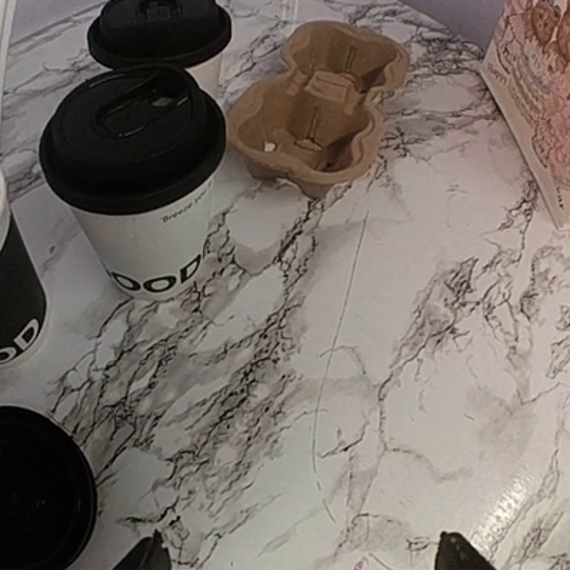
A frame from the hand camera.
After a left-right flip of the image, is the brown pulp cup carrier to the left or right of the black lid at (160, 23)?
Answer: left
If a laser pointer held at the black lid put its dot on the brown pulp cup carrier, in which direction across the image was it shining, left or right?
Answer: right
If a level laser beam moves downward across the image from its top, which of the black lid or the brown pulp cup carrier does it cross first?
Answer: the black lid
